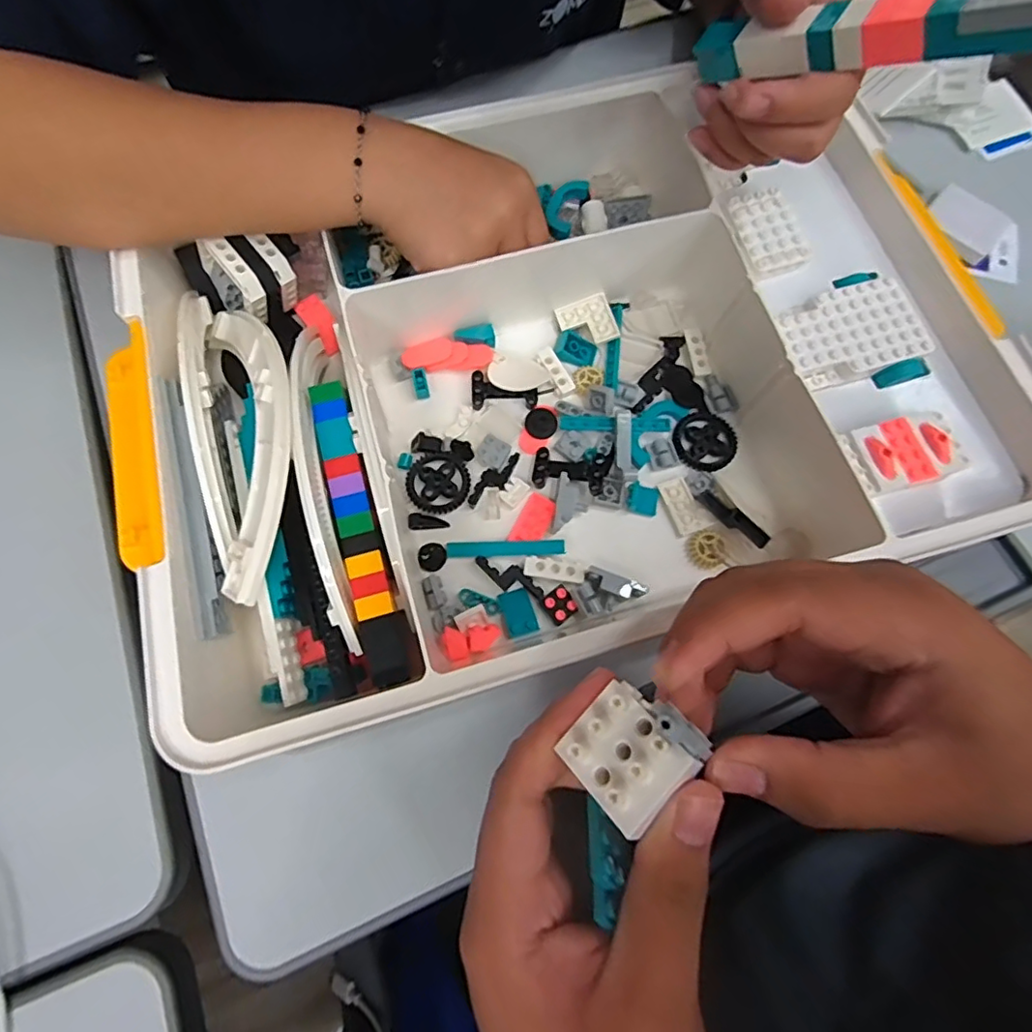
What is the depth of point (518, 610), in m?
0.299
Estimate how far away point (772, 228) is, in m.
0.317
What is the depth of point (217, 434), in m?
0.271
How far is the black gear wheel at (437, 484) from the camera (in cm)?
33.1
